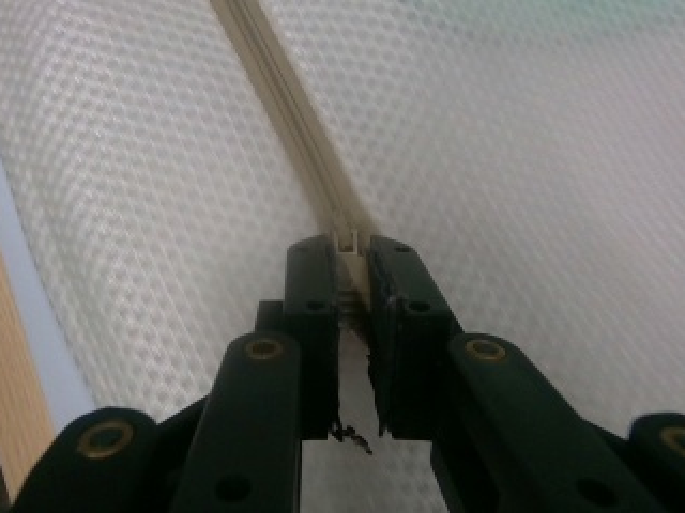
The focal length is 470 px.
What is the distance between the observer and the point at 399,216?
0.378ft

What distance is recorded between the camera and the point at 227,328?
0.322ft

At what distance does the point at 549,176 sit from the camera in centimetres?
14.4

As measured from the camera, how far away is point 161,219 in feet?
0.342

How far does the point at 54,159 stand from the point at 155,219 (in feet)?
0.102

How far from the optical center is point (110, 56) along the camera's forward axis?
12.0 centimetres

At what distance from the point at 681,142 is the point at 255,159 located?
14.3 centimetres

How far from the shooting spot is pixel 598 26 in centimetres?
16.5

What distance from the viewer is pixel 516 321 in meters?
0.111

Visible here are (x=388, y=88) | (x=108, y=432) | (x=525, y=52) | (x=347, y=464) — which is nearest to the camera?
(x=108, y=432)

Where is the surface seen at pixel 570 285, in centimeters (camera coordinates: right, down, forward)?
(6.4, 0.8, 13.7)

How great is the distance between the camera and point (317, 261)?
90 millimetres

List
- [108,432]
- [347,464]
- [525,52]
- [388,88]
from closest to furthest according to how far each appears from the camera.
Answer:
[108,432] → [347,464] → [388,88] → [525,52]

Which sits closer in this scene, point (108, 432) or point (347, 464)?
point (108, 432)

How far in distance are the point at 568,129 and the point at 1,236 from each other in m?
0.163

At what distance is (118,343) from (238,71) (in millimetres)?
78

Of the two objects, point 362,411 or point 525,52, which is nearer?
point 362,411

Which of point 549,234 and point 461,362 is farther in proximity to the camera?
point 549,234

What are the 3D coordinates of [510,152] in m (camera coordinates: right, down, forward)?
(0.050, -0.031, 0.143)

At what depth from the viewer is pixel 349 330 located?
99mm

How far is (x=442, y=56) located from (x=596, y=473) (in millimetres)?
128

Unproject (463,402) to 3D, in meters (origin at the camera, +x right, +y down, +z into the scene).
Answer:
(0.016, 0.020, 0.065)

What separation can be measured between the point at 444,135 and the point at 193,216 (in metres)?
0.076
